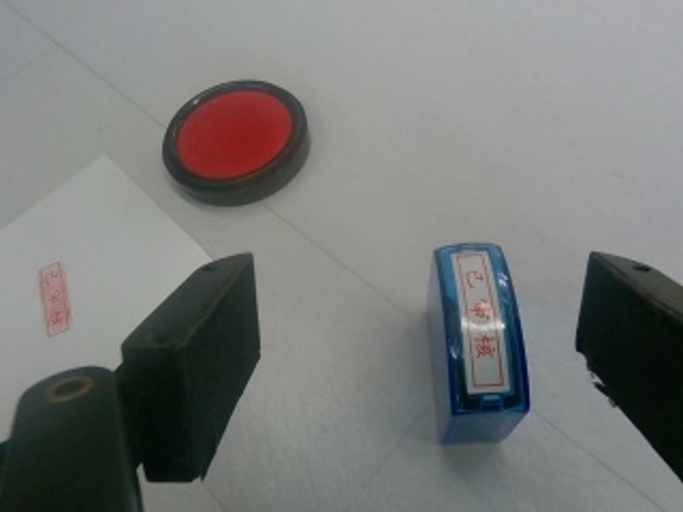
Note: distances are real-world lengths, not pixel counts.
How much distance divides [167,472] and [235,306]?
0.03 m

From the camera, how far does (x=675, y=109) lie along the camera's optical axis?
0.676 ft

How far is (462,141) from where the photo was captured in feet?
0.70

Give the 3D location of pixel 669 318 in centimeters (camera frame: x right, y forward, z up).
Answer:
(5.2, 7.0, -1.0)

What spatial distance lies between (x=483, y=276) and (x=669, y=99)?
6.64 inches

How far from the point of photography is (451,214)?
0.20 metres

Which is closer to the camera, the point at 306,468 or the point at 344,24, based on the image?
the point at 306,468

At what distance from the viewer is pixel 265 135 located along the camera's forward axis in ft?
0.72

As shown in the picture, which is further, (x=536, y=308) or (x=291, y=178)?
(x=291, y=178)

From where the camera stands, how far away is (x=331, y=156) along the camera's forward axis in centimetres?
22.2

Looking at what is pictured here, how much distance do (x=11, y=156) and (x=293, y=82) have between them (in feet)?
0.50

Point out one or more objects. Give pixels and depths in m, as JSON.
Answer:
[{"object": "blue stamp", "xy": [479, 344], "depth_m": 0.112}]

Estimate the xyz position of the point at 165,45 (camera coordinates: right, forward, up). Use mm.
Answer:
(-103, 282, 125)

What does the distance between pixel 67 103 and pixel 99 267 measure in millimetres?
116

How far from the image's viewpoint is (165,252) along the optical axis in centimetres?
21.1

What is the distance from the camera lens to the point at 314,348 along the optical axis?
179 millimetres

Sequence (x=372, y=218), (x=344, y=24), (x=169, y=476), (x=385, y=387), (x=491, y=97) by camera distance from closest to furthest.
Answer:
(x=169, y=476) < (x=385, y=387) < (x=372, y=218) < (x=491, y=97) < (x=344, y=24)

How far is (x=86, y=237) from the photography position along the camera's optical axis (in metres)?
0.22
